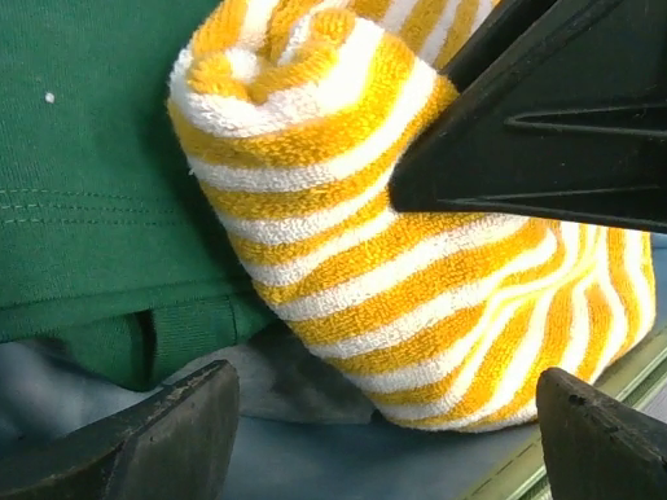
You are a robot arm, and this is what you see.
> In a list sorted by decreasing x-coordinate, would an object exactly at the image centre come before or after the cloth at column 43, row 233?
Before.
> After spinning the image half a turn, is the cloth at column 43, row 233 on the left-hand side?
No.
